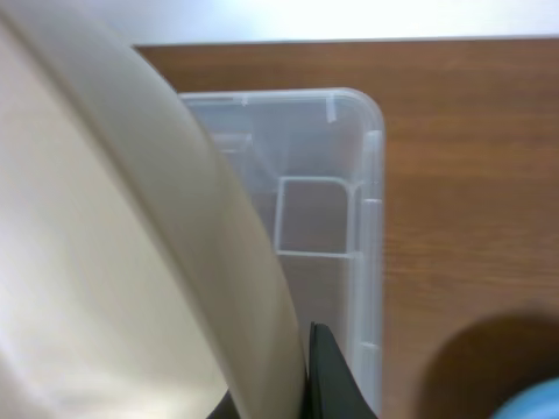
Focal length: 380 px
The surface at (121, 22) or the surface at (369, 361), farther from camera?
The surface at (121, 22).
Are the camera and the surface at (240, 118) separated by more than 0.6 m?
No.
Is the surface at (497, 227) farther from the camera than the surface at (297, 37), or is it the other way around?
The surface at (297, 37).
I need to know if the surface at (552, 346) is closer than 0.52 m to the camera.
Yes.
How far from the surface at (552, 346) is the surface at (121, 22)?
Approx. 0.536 m.
